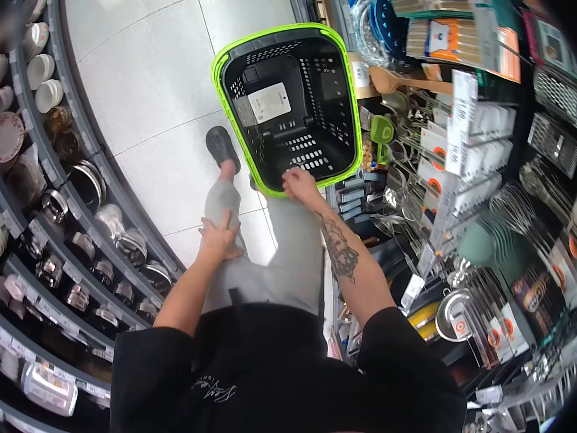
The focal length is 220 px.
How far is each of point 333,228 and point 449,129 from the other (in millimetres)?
300

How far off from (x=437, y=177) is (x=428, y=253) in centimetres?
20.7

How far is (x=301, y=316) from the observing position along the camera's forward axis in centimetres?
53.6

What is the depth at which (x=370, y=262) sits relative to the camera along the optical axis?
1.217 ft

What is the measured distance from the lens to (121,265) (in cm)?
84.9

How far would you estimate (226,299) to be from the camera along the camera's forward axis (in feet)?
1.598

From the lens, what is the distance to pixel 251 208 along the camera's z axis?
1.272m

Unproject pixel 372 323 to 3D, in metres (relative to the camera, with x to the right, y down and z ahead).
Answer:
(0.130, 0.162, 0.297)

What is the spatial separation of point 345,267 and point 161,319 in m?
0.328

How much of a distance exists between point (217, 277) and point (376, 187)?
92.6 cm

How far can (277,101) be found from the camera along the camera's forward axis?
0.879m

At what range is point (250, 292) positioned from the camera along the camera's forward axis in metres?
0.531

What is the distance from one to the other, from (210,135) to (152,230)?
0.656 metres

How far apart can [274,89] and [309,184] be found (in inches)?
21.56

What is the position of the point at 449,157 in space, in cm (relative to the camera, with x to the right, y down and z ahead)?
(29.1, -10.6, 31.3)

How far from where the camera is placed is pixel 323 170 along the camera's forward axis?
2.611 feet

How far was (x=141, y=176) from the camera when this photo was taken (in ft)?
3.286

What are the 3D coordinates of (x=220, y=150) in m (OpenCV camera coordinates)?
(-0.305, -0.304, 0.956)
